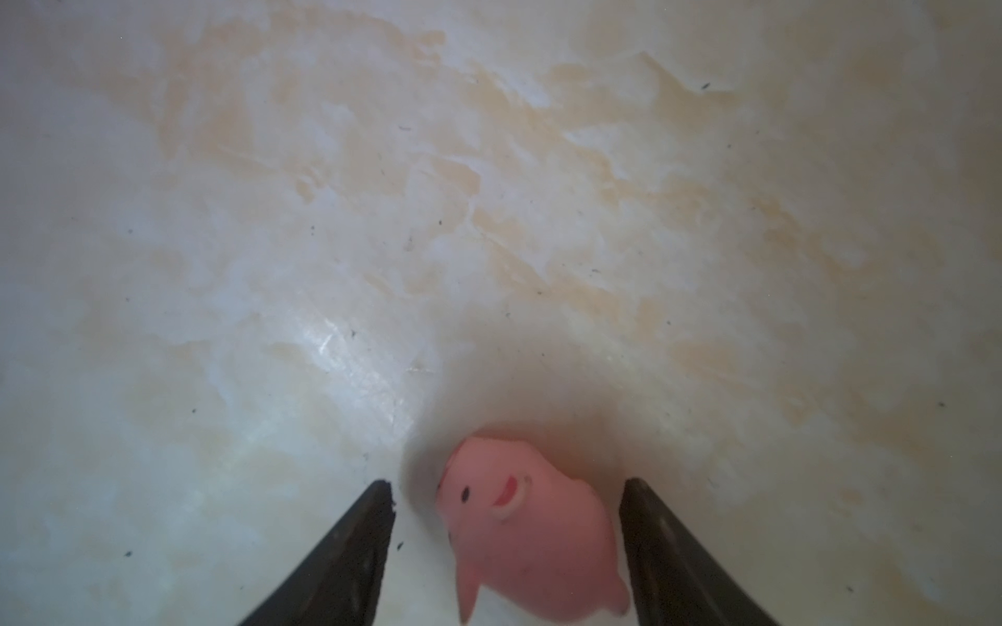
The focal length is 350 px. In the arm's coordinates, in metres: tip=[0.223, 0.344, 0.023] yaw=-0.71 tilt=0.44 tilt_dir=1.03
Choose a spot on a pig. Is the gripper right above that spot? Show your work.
Pig: at (531, 536)
Where the gripper would land: (501, 496)
Gap right in the picture ~ 0.008 m
Gap up in the picture ~ 0.000 m
Picture right, in the arm's axes = (cos(yaw), sin(yaw)) = (cos(-0.71), sin(-0.71)) = (0.758, -0.652)
Picture up, in the arm's axes = (-sin(yaw), cos(yaw)) = (0.652, 0.758)
Move = gap right * picture right + gap up * picture up = 0.008 * (0.758, -0.652) + 0.000 * (0.652, 0.758) = (0.006, -0.005) m
New position = tip + move = (0.223, 0.344) + (0.006, -0.005) = (0.229, 0.339) m
Length of the move = sqrt(0.006**2 + (-0.005)**2) = 0.008 m
Lined up (within 0.02 m)? 0.008 < 0.02, so yes
